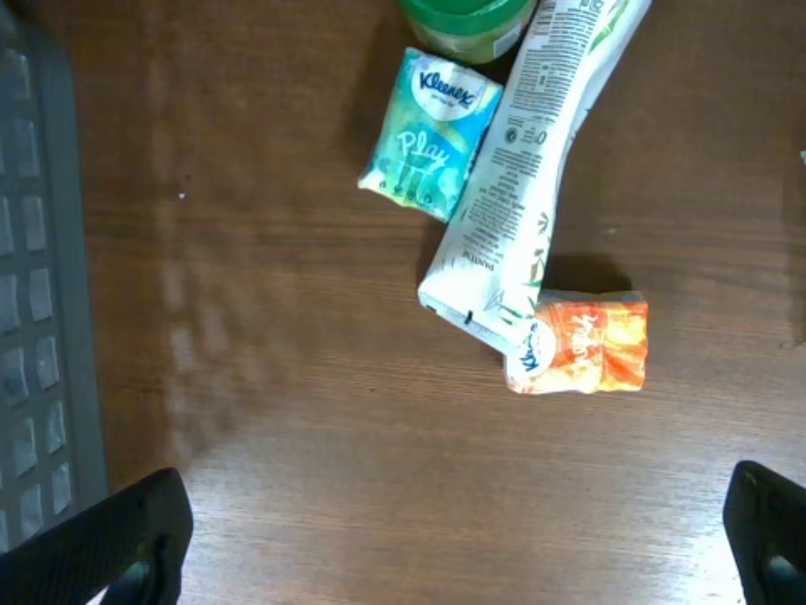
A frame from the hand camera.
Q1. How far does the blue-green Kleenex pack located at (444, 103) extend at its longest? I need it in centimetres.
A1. 7.2 cm

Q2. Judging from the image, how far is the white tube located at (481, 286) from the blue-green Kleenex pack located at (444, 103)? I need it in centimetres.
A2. 9.2 cm

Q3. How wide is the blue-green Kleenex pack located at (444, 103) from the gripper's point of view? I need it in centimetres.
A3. 4.8 cm

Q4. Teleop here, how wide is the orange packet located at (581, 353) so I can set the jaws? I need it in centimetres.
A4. 6.4 cm

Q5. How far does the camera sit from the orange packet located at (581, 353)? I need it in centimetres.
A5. 29.2 cm

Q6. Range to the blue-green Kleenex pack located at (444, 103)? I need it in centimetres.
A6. 26.7 cm

